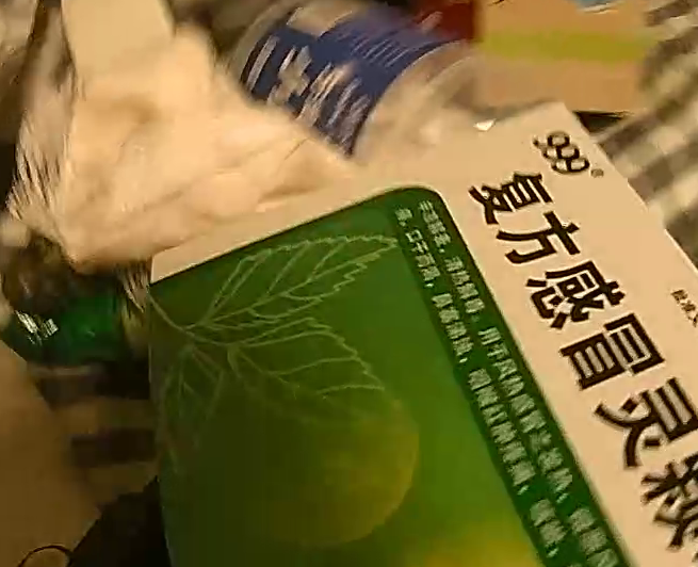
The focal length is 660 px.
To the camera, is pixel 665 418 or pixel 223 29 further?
pixel 223 29

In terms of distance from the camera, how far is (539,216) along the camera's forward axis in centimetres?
9.7

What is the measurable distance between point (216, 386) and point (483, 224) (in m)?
0.047

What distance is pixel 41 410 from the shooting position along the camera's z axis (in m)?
0.155

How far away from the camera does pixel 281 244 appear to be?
4.24 inches

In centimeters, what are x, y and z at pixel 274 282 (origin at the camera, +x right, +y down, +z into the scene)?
(-1.2, 0.0, 10.4)

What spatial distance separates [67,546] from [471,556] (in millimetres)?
111

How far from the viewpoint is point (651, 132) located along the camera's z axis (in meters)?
0.184

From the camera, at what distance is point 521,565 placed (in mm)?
69

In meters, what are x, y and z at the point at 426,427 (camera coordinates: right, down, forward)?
(0.010, 0.019, 0.083)

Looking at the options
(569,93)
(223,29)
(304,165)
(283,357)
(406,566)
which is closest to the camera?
(406,566)

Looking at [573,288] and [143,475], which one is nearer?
[573,288]

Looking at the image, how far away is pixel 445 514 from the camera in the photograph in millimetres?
76

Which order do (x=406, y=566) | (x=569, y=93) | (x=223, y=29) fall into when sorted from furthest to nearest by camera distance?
(x=223, y=29) → (x=569, y=93) → (x=406, y=566)

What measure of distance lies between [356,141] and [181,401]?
0.077 metres

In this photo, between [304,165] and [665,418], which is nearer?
[665,418]

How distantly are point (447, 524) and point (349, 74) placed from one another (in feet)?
0.364

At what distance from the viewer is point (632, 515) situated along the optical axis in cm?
6.8

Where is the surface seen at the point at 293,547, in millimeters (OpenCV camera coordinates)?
(-8, 33, 79)

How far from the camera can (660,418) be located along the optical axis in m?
0.074

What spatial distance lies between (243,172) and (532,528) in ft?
0.290

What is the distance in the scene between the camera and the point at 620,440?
0.074m

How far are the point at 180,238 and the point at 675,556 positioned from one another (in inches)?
4.13
